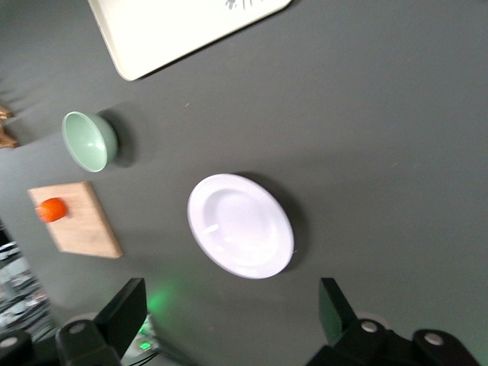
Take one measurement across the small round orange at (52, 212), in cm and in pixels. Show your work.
True span ≈ 6.4 cm
Edge pixels: (47, 200), (56, 220)
Span in pixels = √((56 − 47)² + (220 − 200)²) = 22 px
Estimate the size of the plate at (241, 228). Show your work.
True span ≈ 21.8 cm
Edge pixels: (198, 184), (283, 268)
Span in pixels = √((283 − 198)² + (268 − 184)²) = 120 px
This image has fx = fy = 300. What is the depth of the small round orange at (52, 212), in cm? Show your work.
Depth = focal length × true span ÷ span in pixels = 300 × 6.4 ÷ 22 = 87.3 cm
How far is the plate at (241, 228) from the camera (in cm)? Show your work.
Depth = focal length × true span ÷ span in pixels = 300 × 21.8 ÷ 120 = 54.5 cm
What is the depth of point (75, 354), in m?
0.092
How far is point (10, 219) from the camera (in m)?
1.223
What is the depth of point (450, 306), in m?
0.443
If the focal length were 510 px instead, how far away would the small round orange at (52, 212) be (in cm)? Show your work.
Depth = focal length × true span ÷ span in pixels = 510 × 6.4 ÷ 22 = 148.4 cm
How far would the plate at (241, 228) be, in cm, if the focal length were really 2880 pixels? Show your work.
Depth = focal length × true span ÷ span in pixels = 2880 × 21.8 ÷ 120 = 523.2 cm
